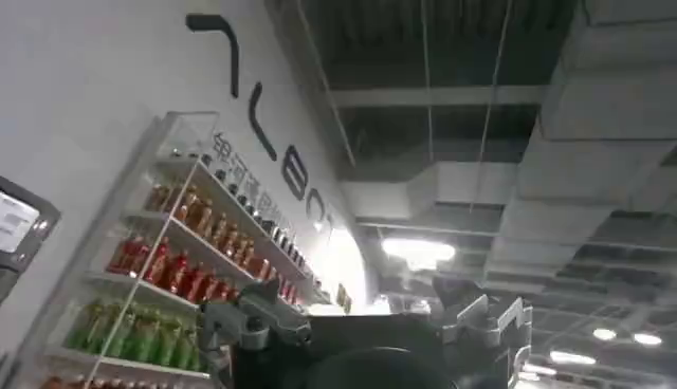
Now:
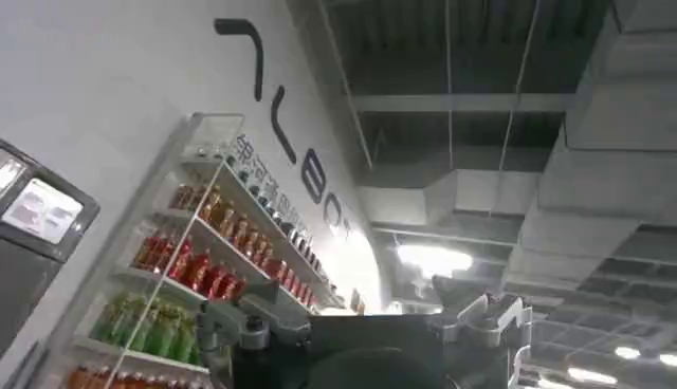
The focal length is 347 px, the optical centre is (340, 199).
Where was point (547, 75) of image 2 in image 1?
[522, 67]
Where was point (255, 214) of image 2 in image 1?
[234, 213]
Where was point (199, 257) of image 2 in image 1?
[177, 259]
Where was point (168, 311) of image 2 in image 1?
[146, 315]
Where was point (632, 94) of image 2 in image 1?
[602, 85]
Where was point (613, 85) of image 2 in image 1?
[584, 76]
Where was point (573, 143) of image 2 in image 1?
[549, 134]
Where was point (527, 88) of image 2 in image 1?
[503, 80]
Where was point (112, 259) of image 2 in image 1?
[85, 264]
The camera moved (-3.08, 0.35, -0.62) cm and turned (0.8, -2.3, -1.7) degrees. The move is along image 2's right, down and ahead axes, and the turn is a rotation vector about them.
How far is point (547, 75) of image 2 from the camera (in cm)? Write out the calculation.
Same point in image 1: (522, 67)
Lens distortion: small
Corrected for the turn = (522, 67) rotated by (-0.8, 2.3, 1.7) degrees = (543, 75)
Shift in x = 543 - 547 = -4 px, too small to triangulate
Depth by eye ≈ 240.7 cm
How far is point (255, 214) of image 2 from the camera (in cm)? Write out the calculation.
Same point in image 1: (234, 213)
Lens distortion: small
Corrected for the turn = (234, 213) rotated by (-0.8, 2.3, 1.7) degrees = (249, 215)
Shift in x = 249 - 255 = -6 px, too small to triangulate
Depth by eye ≈ 179.9 cm
